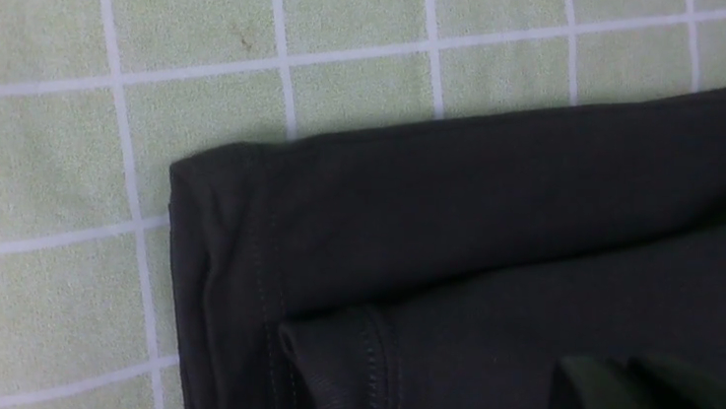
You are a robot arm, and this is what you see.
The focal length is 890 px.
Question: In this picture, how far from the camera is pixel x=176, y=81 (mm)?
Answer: Approx. 238 millimetres.

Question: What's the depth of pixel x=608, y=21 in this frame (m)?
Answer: Approx. 0.29 metres.

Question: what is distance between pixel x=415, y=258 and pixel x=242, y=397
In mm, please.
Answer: Approx. 65 millimetres.

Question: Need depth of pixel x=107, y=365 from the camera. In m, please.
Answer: Approx. 0.24 metres.

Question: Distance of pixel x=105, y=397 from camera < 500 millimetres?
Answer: Yes.

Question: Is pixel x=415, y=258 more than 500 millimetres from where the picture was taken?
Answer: No.

